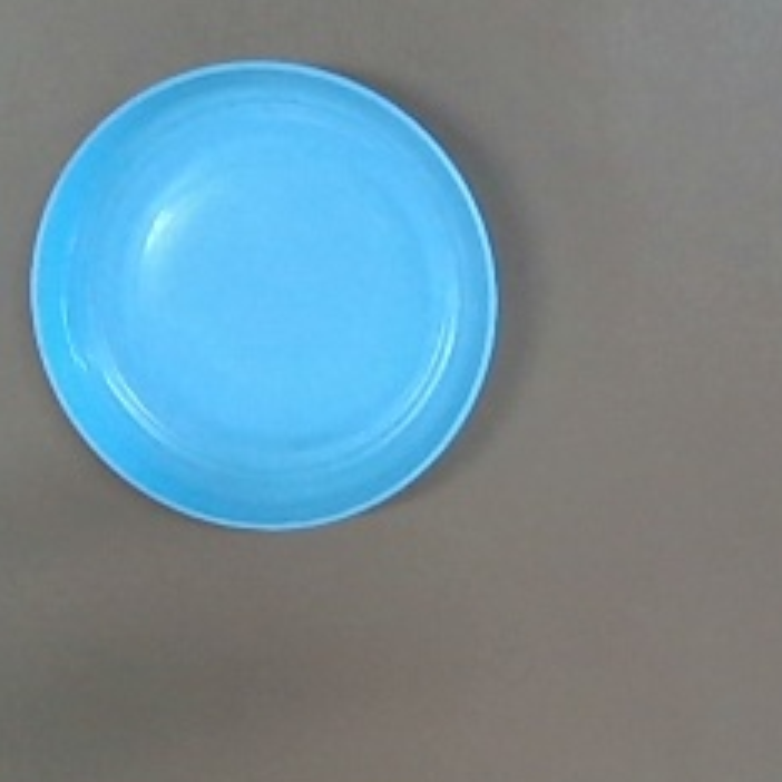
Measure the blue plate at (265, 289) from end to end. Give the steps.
Physical size ~ 19.9 cm
Opposite edges: (97, 129), (430, 462)
Size in pixels = sqrt((430 - 97)**2 + (462 - 129)**2) = 471 px
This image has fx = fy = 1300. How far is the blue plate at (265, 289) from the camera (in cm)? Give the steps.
Distance = focal length * physical size / size in pixels = 1300 * 19.9 / 471 = 54.9 cm
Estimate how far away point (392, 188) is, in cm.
55.4
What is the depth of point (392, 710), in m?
0.61
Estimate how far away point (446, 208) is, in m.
0.55
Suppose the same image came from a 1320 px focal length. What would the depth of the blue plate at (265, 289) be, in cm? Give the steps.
Distance = focal length * physical size / size in pixels = 1320 * 19.9 / 471 = 55.8 cm
